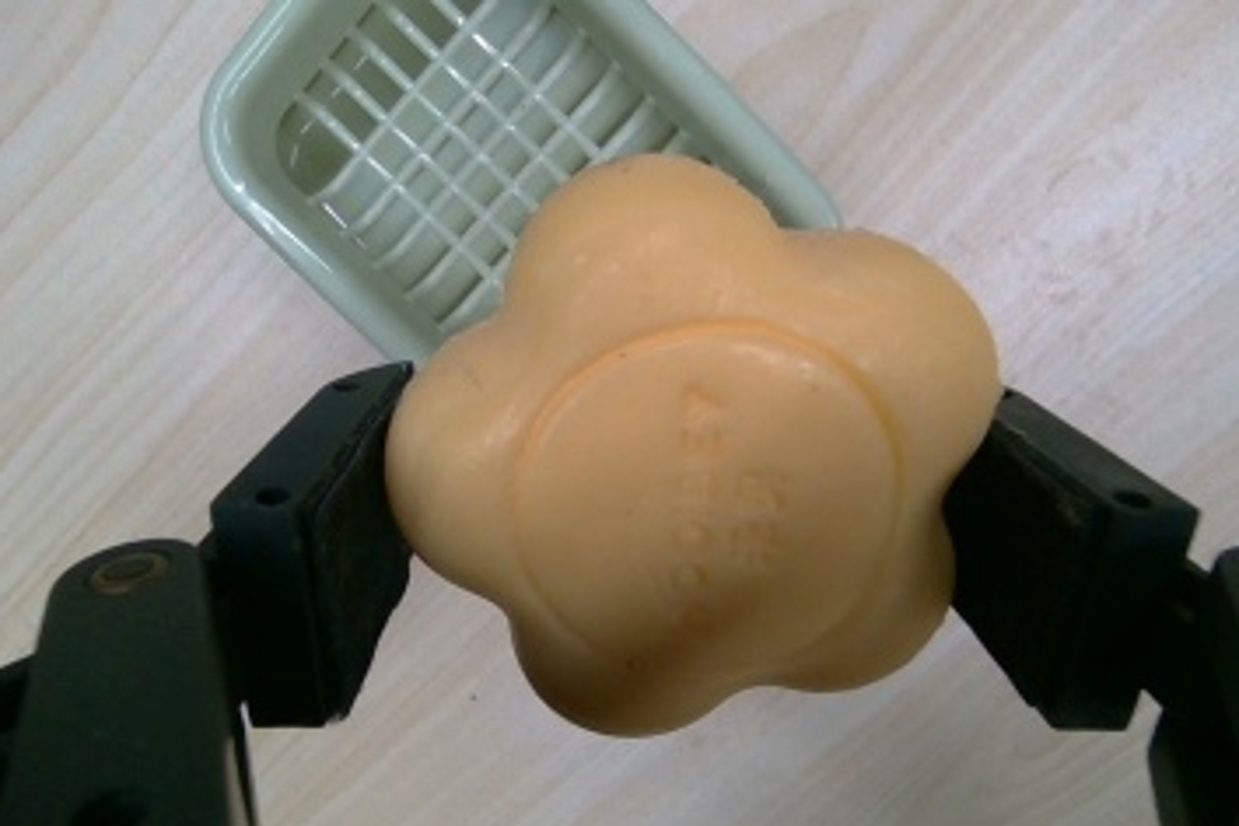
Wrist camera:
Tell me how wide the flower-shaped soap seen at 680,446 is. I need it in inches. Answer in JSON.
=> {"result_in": 2.5}
